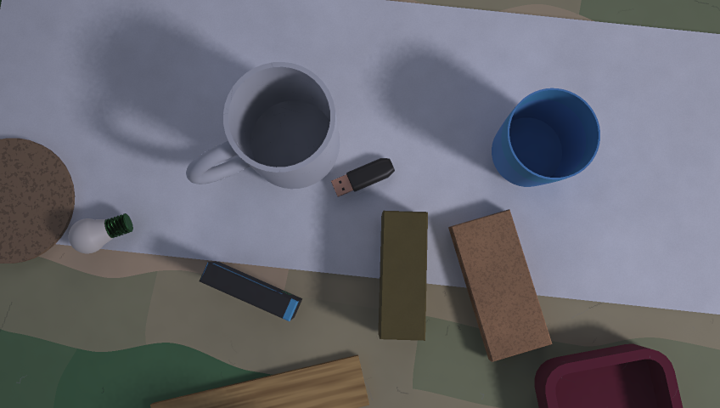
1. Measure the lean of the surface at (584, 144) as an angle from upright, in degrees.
3°
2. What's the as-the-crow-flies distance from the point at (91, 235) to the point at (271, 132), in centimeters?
13.9cm
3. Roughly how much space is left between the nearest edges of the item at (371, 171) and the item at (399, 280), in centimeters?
2.2cm
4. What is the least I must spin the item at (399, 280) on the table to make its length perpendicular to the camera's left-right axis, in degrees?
2°
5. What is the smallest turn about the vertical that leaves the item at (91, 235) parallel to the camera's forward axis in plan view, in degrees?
72°
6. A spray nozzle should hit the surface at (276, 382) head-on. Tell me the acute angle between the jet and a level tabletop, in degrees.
90°
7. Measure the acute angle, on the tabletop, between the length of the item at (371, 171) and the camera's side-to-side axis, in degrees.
23°
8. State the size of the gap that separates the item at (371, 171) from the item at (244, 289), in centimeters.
7.4cm
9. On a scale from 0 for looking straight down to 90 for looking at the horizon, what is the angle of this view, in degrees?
6°
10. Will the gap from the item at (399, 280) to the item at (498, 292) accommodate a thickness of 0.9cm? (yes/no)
Yes
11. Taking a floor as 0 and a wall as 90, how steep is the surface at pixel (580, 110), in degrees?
88°
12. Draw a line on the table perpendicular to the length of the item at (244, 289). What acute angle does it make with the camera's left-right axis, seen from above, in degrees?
67°
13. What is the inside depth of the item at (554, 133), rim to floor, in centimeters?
5.9cm
